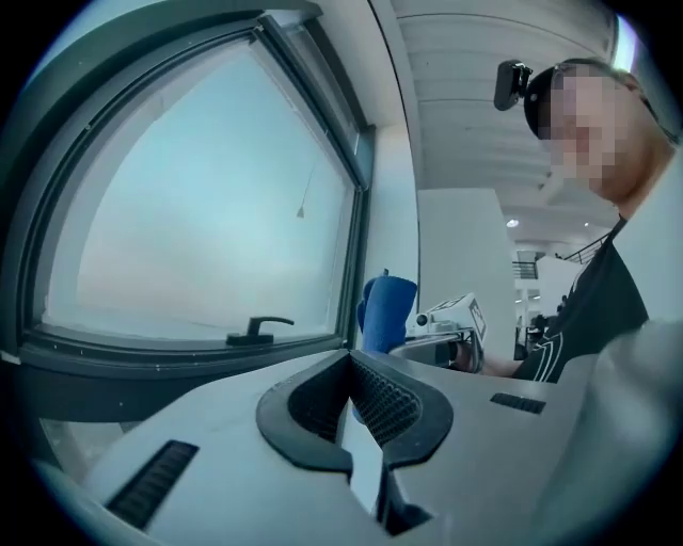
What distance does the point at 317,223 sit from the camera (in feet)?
1.934

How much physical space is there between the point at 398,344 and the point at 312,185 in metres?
0.597

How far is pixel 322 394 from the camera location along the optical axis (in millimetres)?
76

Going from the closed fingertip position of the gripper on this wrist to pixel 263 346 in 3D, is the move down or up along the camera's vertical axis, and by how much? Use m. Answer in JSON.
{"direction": "down", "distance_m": 0.120}

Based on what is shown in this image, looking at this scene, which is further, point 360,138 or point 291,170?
point 360,138

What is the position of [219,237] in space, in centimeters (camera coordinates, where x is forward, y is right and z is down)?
(27.4, -25.7, -7.0)

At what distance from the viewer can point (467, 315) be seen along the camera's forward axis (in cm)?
17.0

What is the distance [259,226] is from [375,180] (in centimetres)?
83.3

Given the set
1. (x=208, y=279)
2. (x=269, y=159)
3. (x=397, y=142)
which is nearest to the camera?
(x=208, y=279)

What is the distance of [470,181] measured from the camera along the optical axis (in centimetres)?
169.4

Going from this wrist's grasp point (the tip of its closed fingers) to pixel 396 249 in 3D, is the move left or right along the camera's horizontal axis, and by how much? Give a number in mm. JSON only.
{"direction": "right", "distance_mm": 239}

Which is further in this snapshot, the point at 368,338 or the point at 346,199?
the point at 346,199

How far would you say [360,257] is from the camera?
0.804 meters

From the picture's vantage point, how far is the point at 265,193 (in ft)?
1.215

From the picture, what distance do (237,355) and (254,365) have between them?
0.139 ft

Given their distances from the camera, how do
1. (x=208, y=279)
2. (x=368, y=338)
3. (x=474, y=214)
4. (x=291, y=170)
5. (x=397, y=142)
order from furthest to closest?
(x=397, y=142)
(x=474, y=214)
(x=291, y=170)
(x=208, y=279)
(x=368, y=338)

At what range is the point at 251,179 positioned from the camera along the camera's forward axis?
1.073 feet

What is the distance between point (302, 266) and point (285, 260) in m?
0.078

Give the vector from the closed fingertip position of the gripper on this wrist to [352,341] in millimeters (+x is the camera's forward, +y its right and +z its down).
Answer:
(589, 21, 266)

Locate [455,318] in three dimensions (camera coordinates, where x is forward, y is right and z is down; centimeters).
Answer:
(18.3, 14.2, 6.1)

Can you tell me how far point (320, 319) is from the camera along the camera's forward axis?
24.21 inches

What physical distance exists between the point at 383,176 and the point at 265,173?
0.792 metres

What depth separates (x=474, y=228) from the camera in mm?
654

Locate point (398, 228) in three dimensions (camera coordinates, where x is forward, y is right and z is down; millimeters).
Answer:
(794, 269, -222)

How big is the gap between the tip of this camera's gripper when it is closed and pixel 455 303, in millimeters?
174

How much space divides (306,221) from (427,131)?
1.737 m

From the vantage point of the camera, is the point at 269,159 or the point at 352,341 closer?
the point at 269,159
